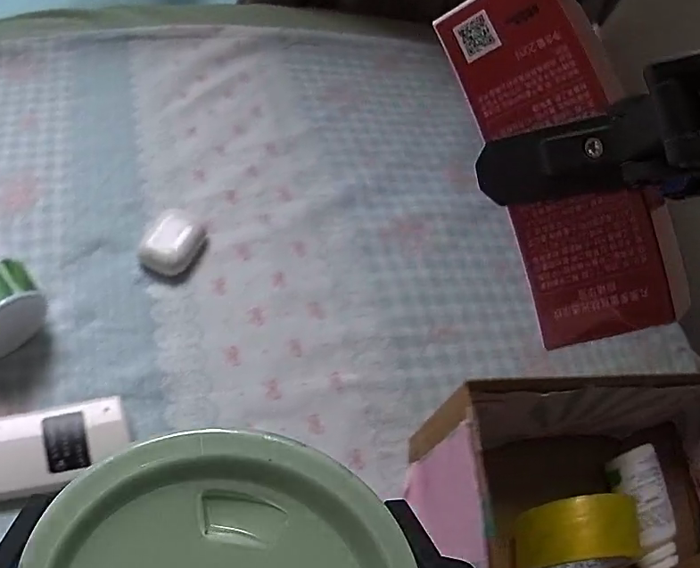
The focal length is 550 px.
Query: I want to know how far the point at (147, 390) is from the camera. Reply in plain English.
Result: 0.365 m or so.
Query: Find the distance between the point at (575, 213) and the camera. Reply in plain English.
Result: Close to 0.136 m.
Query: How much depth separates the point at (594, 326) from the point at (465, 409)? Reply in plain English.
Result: By about 0.185 m.
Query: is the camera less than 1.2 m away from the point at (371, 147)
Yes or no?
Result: Yes.
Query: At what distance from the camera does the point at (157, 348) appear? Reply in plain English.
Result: Depth: 0.385 m.
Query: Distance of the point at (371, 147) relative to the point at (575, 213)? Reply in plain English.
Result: Looks like 0.458 m.
